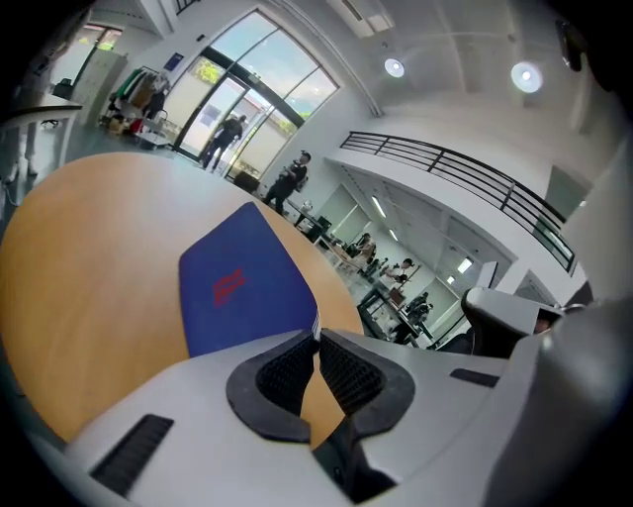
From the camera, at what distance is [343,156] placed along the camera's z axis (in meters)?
3.35

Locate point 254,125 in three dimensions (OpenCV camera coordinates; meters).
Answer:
(-1.407, -3.150, 2.767)

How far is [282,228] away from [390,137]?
3805 millimetres

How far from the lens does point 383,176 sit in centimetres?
254.8

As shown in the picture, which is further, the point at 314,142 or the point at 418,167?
the point at 314,142

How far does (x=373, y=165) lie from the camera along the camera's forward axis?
272.6cm

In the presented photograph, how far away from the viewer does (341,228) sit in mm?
5853

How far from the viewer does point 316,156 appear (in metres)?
3.74

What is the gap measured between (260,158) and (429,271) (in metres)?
6.67

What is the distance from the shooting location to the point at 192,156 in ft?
8.35

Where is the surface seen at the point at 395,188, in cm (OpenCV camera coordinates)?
(187.2, -156.5, 302.2)

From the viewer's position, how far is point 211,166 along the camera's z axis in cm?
291.9

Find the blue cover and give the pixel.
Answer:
[246,287]

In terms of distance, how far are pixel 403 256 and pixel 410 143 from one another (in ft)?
12.85

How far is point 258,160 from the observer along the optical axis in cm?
338.2

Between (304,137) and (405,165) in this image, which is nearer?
(405,165)

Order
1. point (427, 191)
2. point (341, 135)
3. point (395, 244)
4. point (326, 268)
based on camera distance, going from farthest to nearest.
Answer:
point (395, 244) > point (341, 135) > point (427, 191) > point (326, 268)

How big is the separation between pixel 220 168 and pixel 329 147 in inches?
118.17
